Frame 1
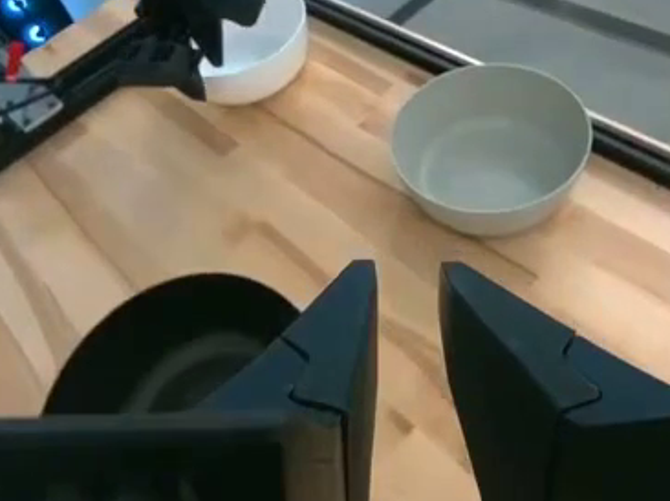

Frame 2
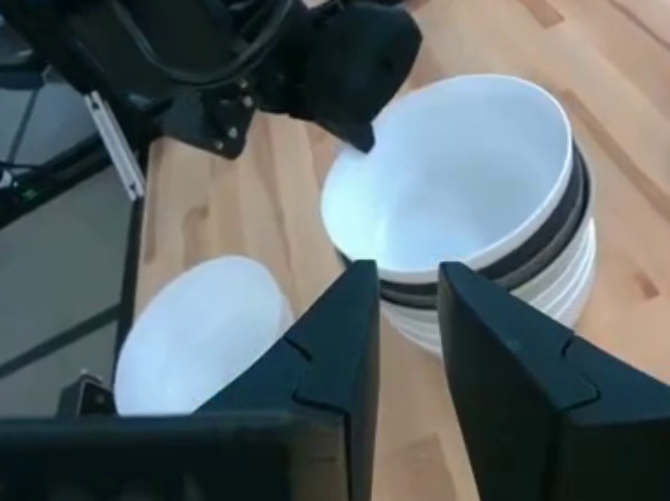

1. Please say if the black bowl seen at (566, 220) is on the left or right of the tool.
Right.
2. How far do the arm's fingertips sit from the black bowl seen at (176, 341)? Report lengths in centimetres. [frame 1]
The fingertips are 30.1 centimetres from the black bowl seen at (176, 341).
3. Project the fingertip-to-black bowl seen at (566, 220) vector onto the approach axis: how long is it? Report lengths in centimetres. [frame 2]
18.3 centimetres.
